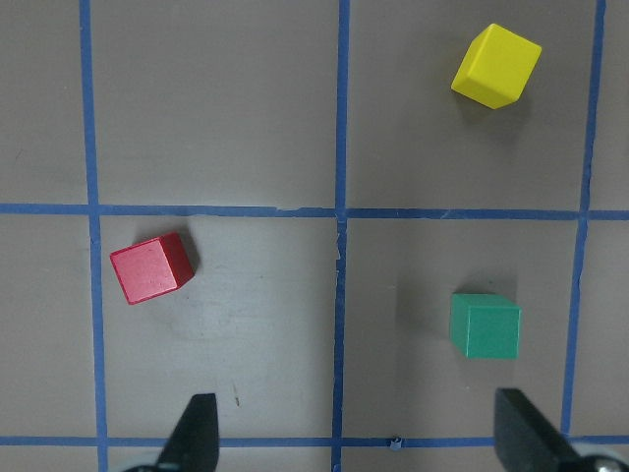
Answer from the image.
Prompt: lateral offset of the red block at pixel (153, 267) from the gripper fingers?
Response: left 15.8 cm

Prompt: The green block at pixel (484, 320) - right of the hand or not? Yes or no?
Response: yes

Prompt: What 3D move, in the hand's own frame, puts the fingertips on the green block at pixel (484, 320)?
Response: right 13.7 cm, down 4.5 cm, forward 25.0 cm

